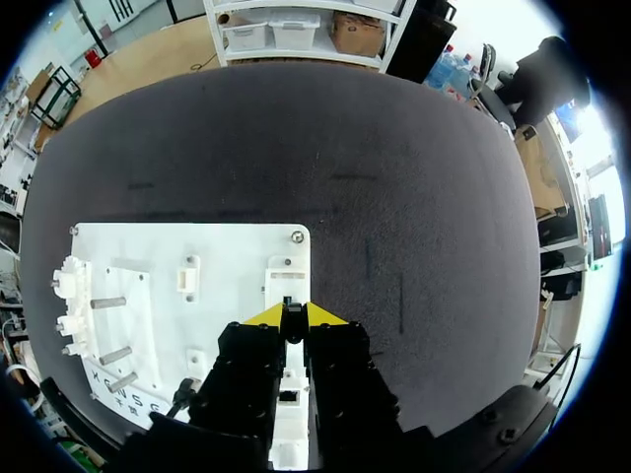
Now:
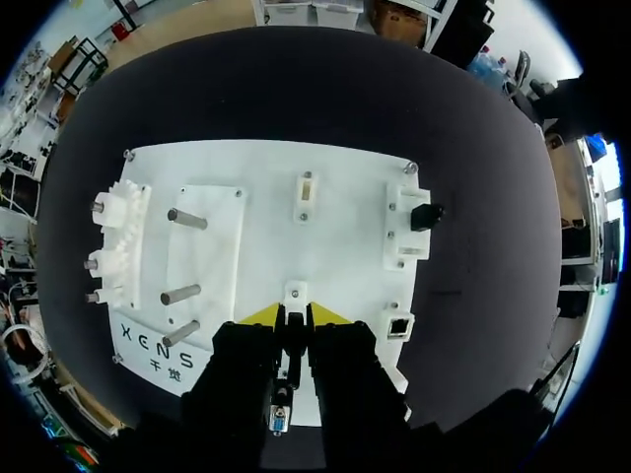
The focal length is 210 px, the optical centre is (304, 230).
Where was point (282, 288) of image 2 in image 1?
[185, 354]
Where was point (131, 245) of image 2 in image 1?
[84, 311]
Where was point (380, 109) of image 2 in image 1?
[273, 165]
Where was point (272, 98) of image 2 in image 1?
[171, 170]
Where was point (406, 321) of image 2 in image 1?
[294, 393]
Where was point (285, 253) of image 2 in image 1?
[183, 327]
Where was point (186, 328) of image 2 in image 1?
[129, 377]
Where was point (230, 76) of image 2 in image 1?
[142, 146]
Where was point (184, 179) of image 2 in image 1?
[110, 259]
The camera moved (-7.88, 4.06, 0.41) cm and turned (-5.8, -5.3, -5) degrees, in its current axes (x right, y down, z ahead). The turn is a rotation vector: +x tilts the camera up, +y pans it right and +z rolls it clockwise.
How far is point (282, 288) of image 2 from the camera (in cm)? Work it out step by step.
In image 1: (185, 354)
Lens distortion: too large to triangulate
Depth ≈ 14.7 cm
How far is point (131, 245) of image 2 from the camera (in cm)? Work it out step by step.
In image 1: (84, 311)
Lens distortion: too large to triangulate
Depth ≈ 14.3 cm
